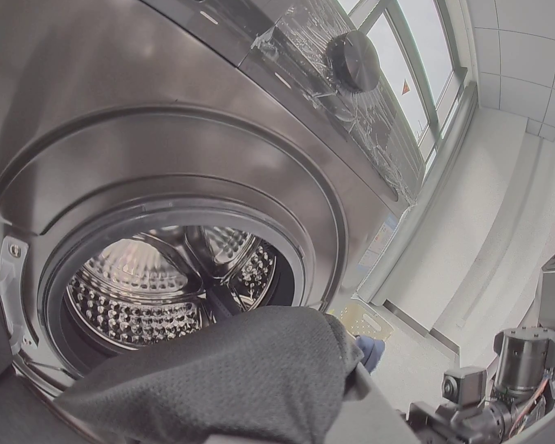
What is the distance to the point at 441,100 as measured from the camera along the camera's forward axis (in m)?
1.62

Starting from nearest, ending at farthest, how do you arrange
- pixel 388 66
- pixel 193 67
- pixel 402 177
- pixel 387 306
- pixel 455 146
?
pixel 193 67 < pixel 402 177 < pixel 388 66 < pixel 455 146 < pixel 387 306

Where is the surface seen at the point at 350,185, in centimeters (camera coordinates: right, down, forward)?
(8.7, -4.4, 24.1)

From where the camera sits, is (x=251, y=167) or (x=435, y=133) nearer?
(x=251, y=167)

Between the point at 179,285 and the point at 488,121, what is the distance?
3.13 meters

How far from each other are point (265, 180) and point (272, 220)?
0.140 ft

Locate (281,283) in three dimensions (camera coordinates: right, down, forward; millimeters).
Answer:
(5, 93, 317)

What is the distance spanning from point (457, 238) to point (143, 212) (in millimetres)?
2485

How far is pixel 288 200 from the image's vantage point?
21.7cm

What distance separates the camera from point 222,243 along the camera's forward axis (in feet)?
1.83

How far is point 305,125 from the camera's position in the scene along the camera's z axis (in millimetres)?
174

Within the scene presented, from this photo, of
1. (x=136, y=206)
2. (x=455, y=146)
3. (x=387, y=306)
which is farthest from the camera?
(x=387, y=306)

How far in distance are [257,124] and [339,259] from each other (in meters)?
0.24

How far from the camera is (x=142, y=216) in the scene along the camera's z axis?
14.6cm

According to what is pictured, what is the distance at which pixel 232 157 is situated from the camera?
0.549 ft

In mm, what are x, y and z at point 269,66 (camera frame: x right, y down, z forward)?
(-9, -114, 133)

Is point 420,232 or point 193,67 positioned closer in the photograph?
point 193,67

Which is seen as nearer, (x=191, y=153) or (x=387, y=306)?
(x=191, y=153)

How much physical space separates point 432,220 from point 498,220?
780 millimetres

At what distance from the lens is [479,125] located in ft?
5.31

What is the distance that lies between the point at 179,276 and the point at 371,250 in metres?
0.46

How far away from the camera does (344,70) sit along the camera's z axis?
0.15 metres

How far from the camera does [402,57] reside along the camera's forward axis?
1.14 metres
